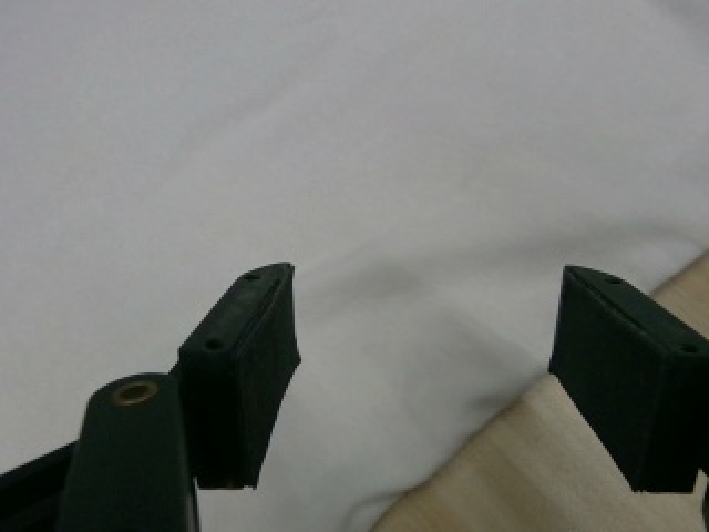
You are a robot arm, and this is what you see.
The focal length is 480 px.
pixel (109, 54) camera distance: 19.1 cm.
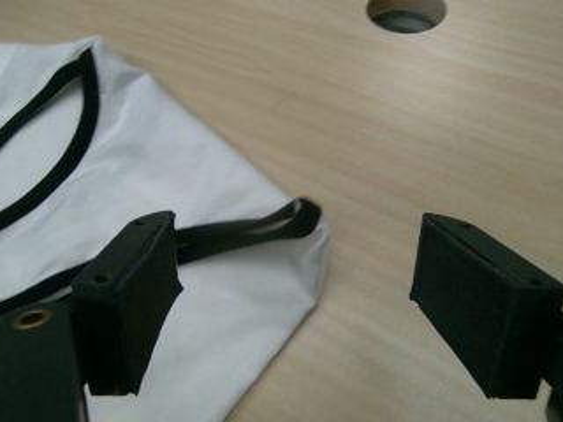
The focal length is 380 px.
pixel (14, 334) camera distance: 5.8 cm.
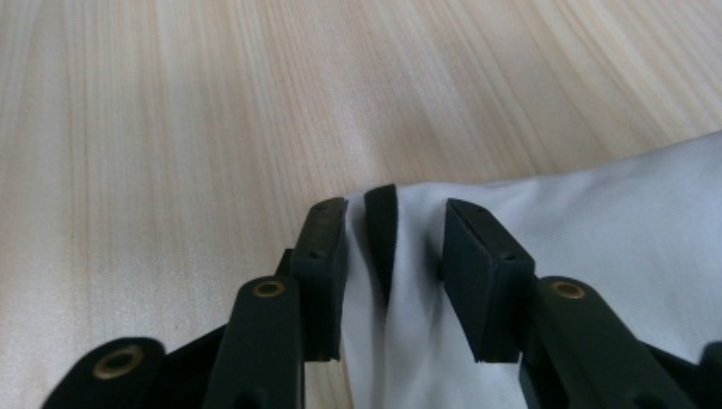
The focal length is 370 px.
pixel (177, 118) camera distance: 12.8 cm.
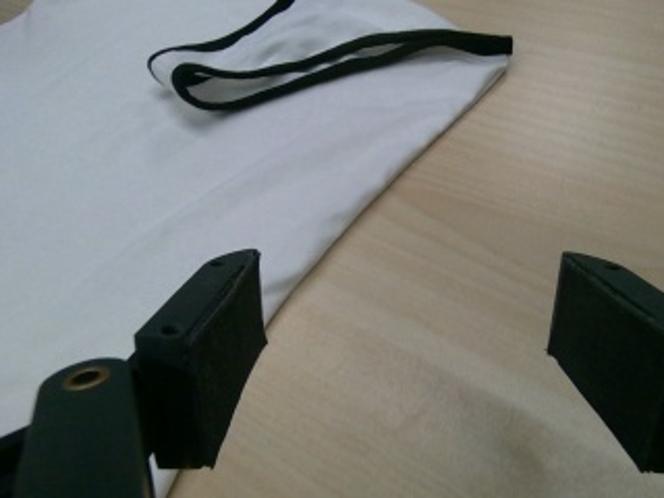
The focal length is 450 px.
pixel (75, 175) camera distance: 22.6 cm.
